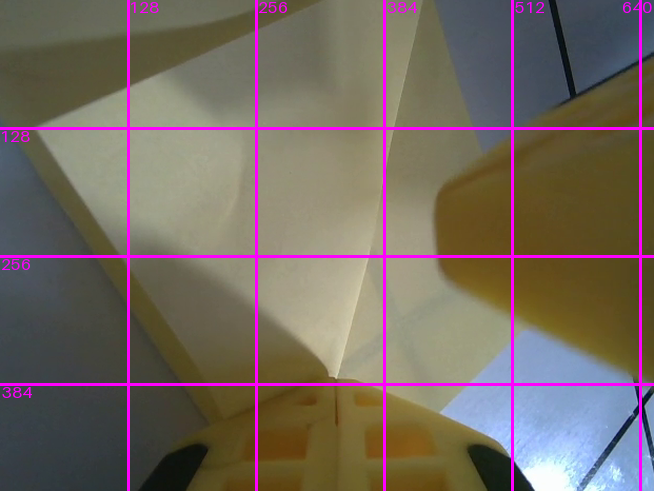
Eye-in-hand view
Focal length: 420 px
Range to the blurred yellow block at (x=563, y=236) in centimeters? 5.4
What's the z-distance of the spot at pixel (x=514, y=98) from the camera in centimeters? 12.7
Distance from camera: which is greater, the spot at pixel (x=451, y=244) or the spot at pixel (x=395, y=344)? spot at pixel (x=395, y=344)
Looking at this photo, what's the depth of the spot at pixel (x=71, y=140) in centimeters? 6.8
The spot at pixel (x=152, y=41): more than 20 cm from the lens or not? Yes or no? No
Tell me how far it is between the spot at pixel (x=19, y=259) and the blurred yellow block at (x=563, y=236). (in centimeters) 8.1
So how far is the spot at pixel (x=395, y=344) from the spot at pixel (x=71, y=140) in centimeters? 8.2
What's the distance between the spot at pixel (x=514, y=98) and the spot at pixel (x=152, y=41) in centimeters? 10.3
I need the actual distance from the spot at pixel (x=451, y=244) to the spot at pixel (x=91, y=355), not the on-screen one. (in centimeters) 6.5
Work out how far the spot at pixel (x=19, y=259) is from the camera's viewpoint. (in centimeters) 6.6
